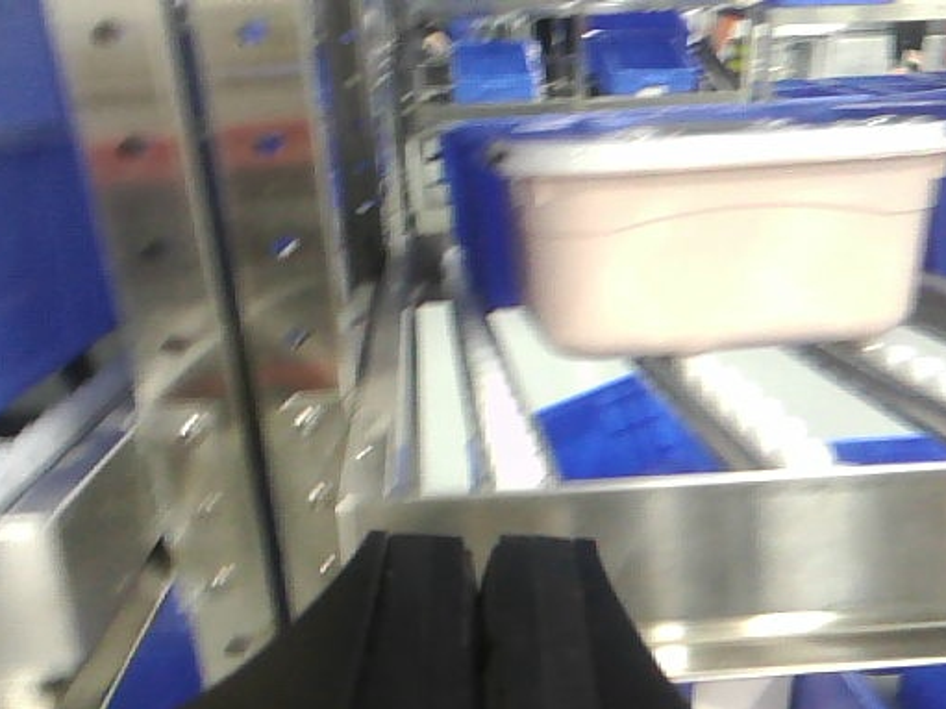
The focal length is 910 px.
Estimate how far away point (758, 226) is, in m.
0.650
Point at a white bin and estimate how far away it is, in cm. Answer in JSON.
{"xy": [722, 230], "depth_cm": 64.7}
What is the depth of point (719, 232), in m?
0.648
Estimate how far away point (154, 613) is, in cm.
50.1
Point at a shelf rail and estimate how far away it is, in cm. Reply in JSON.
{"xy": [852, 537], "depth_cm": 38.8}
